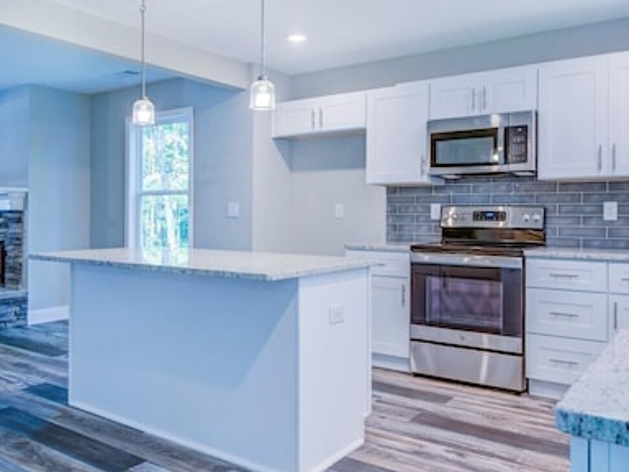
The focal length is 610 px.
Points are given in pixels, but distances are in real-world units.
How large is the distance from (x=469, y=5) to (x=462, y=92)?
24.8 inches

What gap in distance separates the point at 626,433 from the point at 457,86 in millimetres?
3961

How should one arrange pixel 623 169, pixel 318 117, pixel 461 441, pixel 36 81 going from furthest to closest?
pixel 36 81, pixel 318 117, pixel 623 169, pixel 461 441

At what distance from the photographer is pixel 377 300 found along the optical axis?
442 cm

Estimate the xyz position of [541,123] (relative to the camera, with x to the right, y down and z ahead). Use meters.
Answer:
(1.46, -0.72, 4.03)

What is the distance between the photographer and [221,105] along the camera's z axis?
5.34 metres

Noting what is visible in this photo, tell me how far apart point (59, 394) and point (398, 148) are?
9.47 ft

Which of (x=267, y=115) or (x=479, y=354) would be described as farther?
(x=267, y=115)

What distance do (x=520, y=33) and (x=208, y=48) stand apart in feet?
7.42

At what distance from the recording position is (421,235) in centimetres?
482

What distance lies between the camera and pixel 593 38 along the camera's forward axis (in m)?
4.16

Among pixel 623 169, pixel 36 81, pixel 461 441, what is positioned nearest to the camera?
pixel 461 441

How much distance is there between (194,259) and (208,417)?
0.76 m

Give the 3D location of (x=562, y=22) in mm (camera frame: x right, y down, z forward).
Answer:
(1621, -1392, 4125)

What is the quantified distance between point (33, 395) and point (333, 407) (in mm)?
2048

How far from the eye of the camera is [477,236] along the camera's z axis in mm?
4531

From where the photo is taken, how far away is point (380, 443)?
9.80ft

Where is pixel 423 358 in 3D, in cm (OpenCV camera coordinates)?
(75, 85, 420)

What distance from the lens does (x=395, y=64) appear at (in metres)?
4.96

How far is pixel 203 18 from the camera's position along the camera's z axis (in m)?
4.08

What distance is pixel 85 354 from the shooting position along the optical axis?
11.3 feet

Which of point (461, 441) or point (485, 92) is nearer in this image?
point (461, 441)

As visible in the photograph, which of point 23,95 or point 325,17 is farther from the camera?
point 23,95
